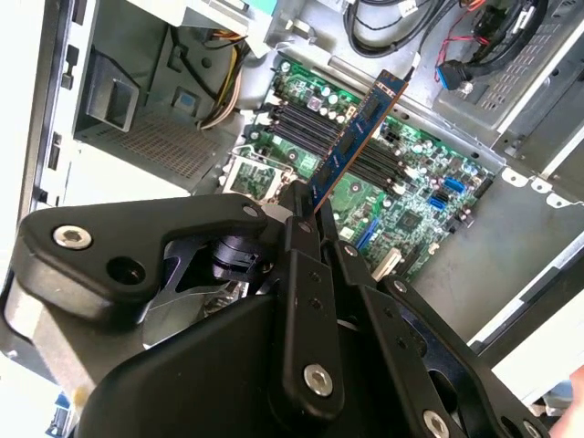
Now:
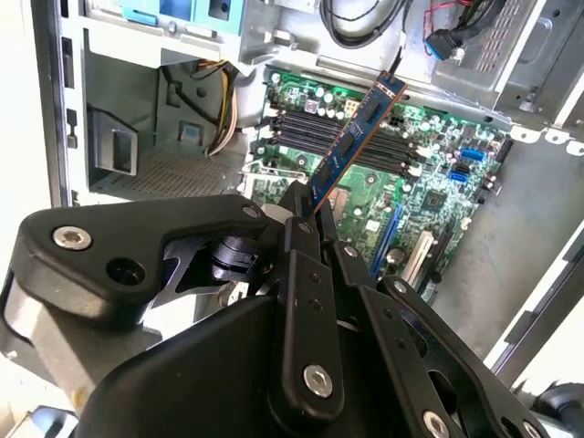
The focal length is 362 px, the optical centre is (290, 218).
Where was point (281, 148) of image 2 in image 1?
[275, 138]
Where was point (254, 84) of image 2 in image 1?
[262, 68]
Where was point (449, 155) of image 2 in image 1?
[433, 181]
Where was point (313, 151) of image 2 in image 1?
[306, 147]
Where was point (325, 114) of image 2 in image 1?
[326, 114]
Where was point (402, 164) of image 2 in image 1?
[388, 180]
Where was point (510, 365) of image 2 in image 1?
hidden
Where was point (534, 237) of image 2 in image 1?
[495, 274]
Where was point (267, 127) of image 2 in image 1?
[266, 114]
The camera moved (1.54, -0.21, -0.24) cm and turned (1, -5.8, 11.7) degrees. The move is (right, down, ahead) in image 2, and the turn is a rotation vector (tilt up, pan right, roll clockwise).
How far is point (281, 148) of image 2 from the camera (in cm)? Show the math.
Same point in image 1: (275, 138)
Lens distortion: small
With the camera's turn undone = (275, 138) rotated by (-1, 5.8, -11.7) degrees = (296, 146)
Disparity in x = 296 - 281 = 15 px
Pixels from centre = 296 - 290 = 6 px
Depth = (focal length * move right - pixels from centre * move ahead) / disparity = (362 * 1.54 - 6 * (-0.24)) / 15 = (557.48 - (-1.44)) / 15 = 558.92 / 15 = 37.3 cm
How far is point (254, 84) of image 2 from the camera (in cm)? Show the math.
Same point in image 1: (262, 68)
Lens distortion: small
With the camera's turn undone = (262, 68) rotated by (-1, 5.8, -11.7) degrees = (270, 81)
Disparity in x = 270 - 254 = 16 px
Pixels from centre = 270 - 290 = -20 px
Depth = (focal length * move right - pixels from centre * move ahead) / disparity = (362 * 1.54 - (-20) * (-0.24)) / 16 = (557.48 - 4.8) / 16 = 552.68 / 16 = 34.5 cm
